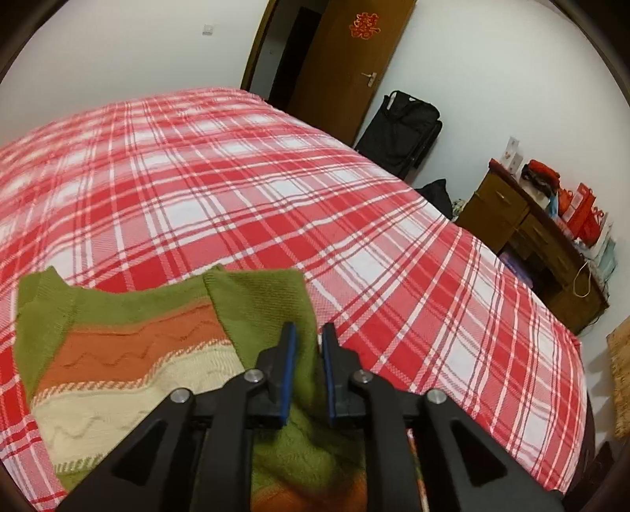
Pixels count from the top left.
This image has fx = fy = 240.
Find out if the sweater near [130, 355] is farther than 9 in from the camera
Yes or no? No
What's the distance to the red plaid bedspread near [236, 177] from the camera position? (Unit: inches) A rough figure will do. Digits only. 13
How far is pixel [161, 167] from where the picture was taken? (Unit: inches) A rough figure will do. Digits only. 12
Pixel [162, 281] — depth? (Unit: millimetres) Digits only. 186
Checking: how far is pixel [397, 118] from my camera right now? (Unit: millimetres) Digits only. 1609
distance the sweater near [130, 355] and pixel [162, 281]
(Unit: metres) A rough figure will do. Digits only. 0.10
